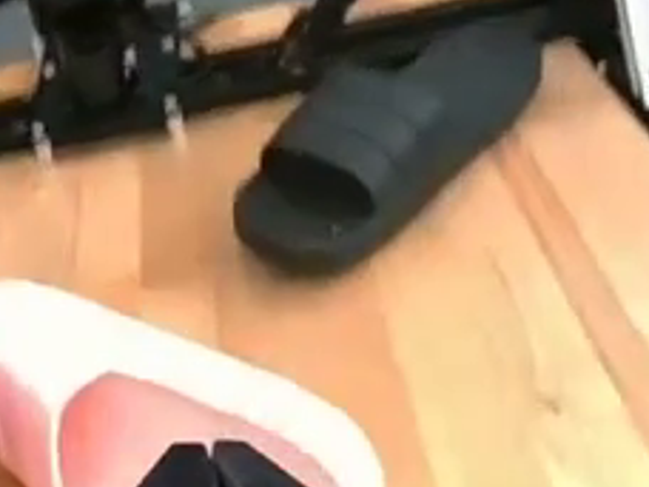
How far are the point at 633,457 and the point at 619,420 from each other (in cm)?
2.2

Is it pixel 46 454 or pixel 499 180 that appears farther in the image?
pixel 499 180

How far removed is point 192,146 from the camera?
0.719 m

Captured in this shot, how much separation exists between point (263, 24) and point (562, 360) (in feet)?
1.452

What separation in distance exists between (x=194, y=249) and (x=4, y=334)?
21.5 cm

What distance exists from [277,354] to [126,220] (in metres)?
0.183

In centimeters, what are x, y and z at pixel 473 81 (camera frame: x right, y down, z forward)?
(9.2, -10.4, 65.2)

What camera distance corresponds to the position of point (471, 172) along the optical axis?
651mm

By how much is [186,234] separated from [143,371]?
24.1cm

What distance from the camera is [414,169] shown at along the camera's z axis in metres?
0.586

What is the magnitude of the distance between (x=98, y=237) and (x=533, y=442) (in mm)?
320

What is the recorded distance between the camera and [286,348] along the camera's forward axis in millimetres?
529

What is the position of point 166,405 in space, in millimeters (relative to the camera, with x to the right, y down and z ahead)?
(-68, 71, 396)

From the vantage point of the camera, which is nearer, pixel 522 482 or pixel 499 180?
pixel 522 482

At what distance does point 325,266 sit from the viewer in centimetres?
56.2

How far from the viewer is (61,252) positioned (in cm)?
62.3

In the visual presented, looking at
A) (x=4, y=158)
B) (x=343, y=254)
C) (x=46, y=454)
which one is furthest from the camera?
(x=4, y=158)

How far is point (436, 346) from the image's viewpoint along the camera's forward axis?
0.523 meters

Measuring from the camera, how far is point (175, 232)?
0.630 metres

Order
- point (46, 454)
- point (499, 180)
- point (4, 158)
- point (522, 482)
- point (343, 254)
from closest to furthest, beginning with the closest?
point (46, 454) < point (522, 482) < point (343, 254) < point (499, 180) < point (4, 158)

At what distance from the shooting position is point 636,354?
507mm

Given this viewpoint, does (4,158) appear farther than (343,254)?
Yes

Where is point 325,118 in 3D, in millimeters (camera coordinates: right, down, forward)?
(-2, -77, 603)
